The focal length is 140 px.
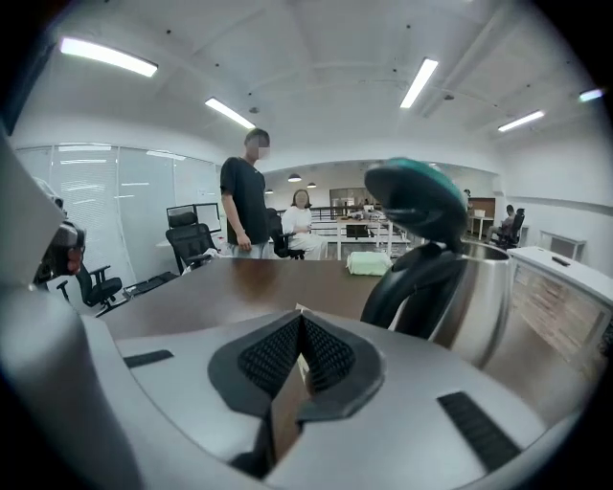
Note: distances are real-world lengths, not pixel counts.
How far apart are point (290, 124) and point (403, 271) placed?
4541mm

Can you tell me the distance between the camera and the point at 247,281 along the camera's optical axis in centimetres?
52.7

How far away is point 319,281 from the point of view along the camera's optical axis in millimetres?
503

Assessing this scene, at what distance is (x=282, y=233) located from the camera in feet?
7.083

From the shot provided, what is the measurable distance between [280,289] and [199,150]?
3934 millimetres

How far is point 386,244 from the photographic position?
3427 mm

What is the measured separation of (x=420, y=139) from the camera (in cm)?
266.1

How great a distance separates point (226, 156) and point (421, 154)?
522.5 cm

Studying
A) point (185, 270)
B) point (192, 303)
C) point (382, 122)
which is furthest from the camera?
point (382, 122)

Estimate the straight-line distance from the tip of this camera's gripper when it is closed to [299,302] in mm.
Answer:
311

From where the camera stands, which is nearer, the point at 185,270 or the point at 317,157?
the point at 185,270

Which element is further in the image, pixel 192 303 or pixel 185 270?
pixel 185 270

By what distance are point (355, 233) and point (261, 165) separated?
334.2 centimetres

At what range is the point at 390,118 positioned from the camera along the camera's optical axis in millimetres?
2676

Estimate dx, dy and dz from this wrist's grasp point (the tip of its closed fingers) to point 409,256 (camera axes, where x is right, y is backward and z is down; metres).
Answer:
(0.099, -0.006, -0.040)

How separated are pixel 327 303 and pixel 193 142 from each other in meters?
4.099

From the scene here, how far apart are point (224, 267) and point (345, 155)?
3.735 meters

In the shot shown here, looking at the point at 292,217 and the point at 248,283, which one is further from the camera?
the point at 292,217

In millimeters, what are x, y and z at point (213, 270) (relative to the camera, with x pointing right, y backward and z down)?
(-458, -642, 142)

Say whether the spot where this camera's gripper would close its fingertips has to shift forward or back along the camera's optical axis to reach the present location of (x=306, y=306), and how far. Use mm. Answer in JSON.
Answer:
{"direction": "forward", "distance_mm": 268}

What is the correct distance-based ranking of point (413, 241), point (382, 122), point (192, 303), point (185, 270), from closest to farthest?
point (192, 303)
point (185, 270)
point (382, 122)
point (413, 241)

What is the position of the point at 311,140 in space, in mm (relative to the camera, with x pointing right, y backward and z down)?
(166, -3325, -2655)

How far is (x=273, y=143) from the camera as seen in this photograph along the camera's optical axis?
3.559 m

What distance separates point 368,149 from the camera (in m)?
3.086

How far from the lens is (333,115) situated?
2965mm

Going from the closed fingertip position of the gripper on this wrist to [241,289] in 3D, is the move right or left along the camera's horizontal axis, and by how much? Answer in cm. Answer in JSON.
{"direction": "left", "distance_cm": 21.7}

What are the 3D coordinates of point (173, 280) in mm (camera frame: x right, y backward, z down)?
(-607, -520, 181)
